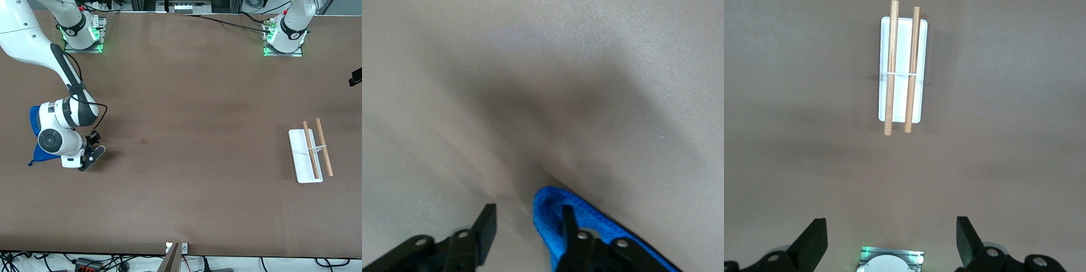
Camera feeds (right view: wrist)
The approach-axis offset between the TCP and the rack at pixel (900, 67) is 364 millimeters.
